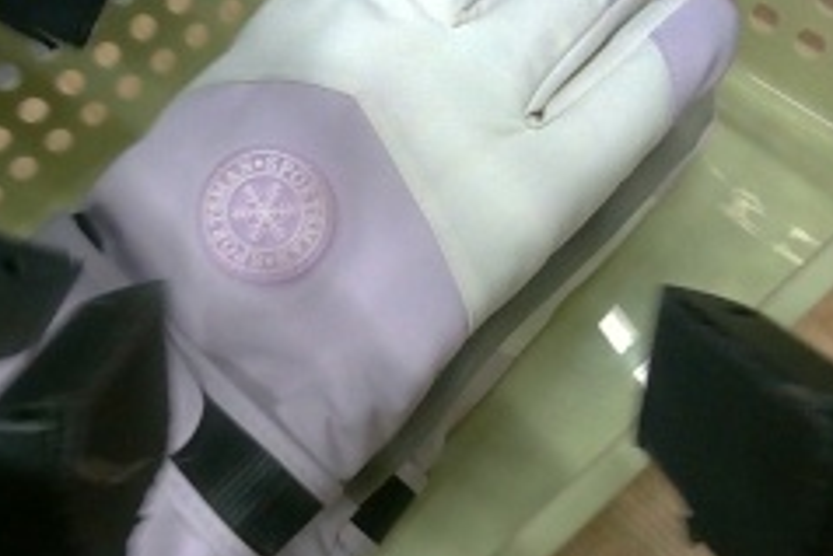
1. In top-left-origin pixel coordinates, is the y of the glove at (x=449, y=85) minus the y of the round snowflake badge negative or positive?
negative
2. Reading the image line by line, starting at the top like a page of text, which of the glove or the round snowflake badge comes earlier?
the glove
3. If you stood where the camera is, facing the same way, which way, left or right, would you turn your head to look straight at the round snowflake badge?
left
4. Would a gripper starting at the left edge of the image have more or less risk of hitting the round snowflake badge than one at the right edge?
more
